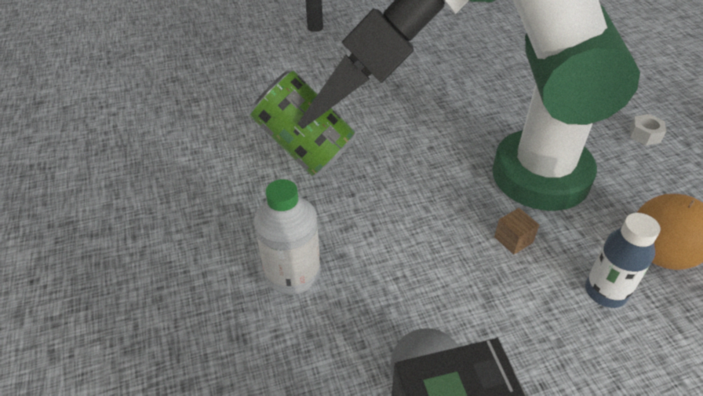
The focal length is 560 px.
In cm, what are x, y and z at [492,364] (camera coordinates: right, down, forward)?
(7.3, 8.7, 29.2)

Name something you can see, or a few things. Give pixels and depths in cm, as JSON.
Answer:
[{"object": "bottle", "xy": [288, 239], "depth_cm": 53.2}, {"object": "can", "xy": [286, 131], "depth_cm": 62.8}, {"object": "block", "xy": [516, 230], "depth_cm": 61.3}]

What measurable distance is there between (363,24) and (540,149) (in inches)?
9.76

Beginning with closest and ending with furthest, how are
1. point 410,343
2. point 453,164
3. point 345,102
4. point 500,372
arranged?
point 500,372 → point 410,343 → point 453,164 → point 345,102

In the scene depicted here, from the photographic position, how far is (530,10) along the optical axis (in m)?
0.525

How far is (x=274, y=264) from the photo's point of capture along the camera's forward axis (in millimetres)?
561

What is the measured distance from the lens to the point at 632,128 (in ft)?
2.505

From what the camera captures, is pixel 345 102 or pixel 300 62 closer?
pixel 345 102

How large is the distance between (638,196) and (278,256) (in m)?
0.451

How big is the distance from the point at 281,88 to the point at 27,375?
1.246 ft

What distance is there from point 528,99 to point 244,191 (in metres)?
0.438

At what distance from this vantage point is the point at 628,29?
966 millimetres

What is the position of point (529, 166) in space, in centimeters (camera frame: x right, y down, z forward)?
(21.3, -3.8, 66.9)

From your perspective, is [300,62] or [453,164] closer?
[453,164]

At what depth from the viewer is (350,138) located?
64.1 centimetres

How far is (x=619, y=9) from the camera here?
1014 millimetres

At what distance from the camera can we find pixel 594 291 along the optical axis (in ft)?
1.902

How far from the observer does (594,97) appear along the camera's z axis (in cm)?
56.4
